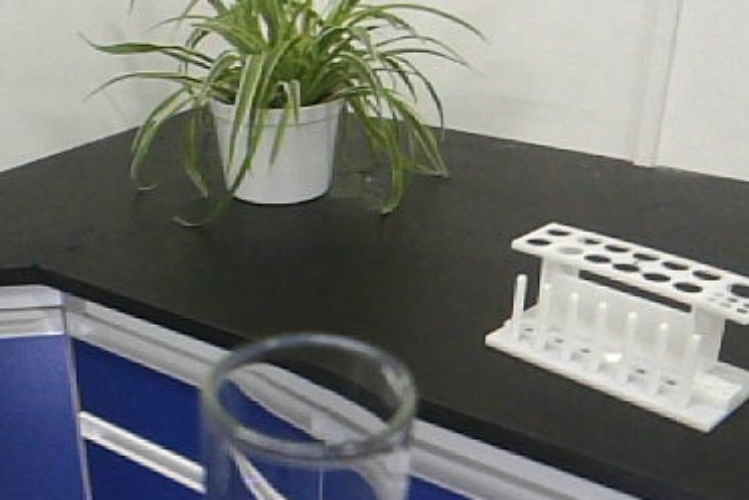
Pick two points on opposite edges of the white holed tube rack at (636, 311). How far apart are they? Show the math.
Actual span ≈ 13.5 cm
Endpoints: (611, 394), (655, 251)
Span in the image = √((655 − 611)² + (394 − 251)²) = 150 px
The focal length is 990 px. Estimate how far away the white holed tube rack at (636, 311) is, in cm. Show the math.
Distance from the camera = focal length × actual span / span in the image = 990 × 13.5 / 150 = 89.1 cm
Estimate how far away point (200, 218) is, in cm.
123.8
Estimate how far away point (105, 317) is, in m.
1.122
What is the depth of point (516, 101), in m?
1.485
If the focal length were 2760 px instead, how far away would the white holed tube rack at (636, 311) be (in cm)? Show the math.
Distance from the camera = focal length × actual span / span in the image = 2760 × 13.5 / 150 = 248.4 cm
